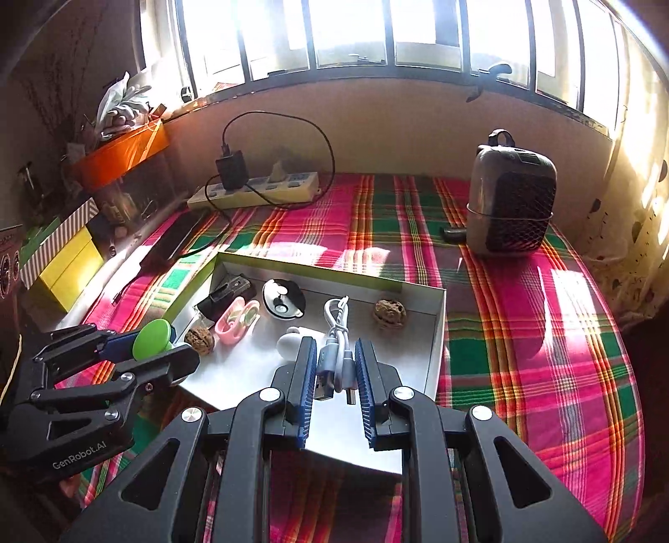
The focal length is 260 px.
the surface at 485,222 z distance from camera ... 9.3 inches.
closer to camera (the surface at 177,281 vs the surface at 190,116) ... The surface at 177,281.
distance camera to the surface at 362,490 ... 5.1 inches.
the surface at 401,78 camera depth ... 13.1 inches.
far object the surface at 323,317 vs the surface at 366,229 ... The surface at 366,229.
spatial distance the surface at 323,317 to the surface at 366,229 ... 6.1 inches.
